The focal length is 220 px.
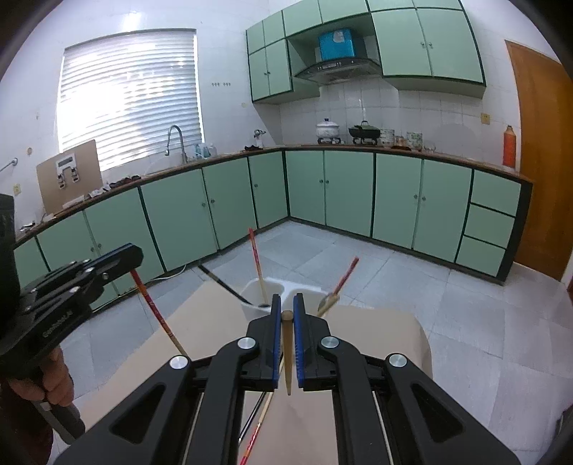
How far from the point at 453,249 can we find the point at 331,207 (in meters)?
1.105

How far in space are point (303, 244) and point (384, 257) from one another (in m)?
0.678

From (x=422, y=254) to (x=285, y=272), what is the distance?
1051 millimetres

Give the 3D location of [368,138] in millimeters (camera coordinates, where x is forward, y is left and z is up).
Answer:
(1615, -693, 894)

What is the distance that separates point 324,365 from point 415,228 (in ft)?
5.404

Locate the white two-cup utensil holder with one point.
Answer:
(275, 291)

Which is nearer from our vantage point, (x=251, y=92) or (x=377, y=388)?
(x=377, y=388)

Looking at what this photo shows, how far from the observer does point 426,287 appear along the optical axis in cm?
118.3

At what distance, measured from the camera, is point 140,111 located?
1365mm

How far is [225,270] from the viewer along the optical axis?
1.594 m

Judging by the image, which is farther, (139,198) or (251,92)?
(251,92)

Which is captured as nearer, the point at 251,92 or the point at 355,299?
the point at 355,299

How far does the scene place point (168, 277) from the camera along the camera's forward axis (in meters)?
1.541

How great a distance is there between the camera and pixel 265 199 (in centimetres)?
204.4

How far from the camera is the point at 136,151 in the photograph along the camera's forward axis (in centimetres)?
148.3

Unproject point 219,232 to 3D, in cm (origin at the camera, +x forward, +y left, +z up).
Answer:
(172.5, 54.4, 9.4)

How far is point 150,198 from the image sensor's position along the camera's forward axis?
1.272 meters

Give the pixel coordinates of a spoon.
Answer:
[325,302]

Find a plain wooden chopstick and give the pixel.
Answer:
(288,351)

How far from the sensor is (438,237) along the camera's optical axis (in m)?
1.302
